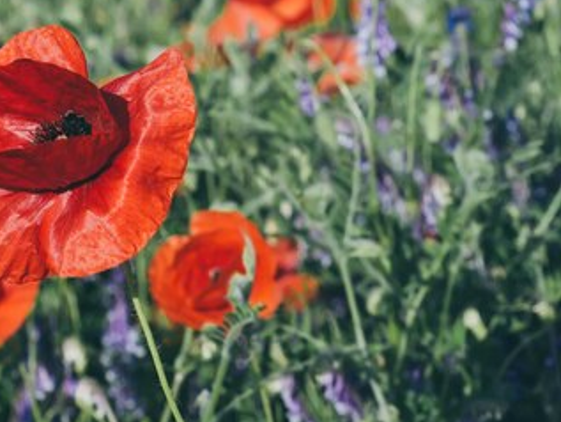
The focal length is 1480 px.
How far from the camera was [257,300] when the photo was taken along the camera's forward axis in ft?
5.60

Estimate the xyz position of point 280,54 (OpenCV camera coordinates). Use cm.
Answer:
(0, -26, 246)

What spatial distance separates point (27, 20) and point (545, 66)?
0.96m

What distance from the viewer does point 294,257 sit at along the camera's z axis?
195cm

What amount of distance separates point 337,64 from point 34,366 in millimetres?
701

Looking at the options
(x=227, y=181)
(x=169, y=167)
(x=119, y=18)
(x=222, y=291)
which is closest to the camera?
(x=169, y=167)

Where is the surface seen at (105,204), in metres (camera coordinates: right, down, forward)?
(-0.15, -0.01, 1.27)

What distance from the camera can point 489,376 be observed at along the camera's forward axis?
73.4 inches

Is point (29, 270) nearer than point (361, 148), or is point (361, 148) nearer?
point (29, 270)

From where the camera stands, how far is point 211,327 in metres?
1.66

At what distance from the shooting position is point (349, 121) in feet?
6.79

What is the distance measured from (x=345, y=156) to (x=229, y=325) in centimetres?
45

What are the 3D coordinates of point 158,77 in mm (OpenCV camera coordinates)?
(-107, -117, 1302)

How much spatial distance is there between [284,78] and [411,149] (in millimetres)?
283

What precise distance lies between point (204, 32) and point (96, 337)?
80 cm

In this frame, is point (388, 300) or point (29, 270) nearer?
point (29, 270)

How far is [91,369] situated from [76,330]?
0.21 ft

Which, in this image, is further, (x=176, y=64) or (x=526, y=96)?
(x=526, y=96)

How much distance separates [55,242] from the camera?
1.29m

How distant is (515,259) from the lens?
75.6 inches

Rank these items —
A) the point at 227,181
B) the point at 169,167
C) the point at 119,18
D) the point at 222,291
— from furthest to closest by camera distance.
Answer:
the point at 119,18 > the point at 227,181 > the point at 222,291 > the point at 169,167

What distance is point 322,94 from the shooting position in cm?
223

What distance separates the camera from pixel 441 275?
6.34ft
